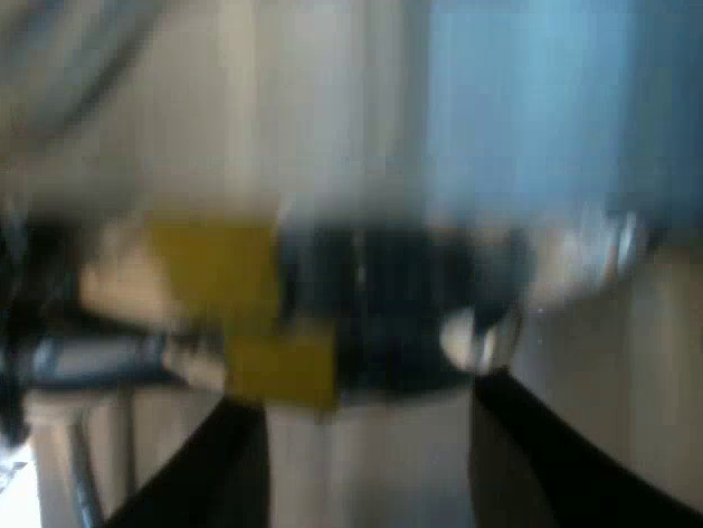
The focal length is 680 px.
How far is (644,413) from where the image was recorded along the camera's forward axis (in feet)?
0.592

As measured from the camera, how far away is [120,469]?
211 millimetres

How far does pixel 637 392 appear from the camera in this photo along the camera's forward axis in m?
0.180

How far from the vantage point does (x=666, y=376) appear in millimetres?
177

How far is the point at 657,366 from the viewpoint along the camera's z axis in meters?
0.177

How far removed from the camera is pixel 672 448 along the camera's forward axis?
7.05 inches

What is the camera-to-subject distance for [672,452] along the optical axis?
0.588 feet

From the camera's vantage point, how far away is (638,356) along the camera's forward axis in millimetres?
179
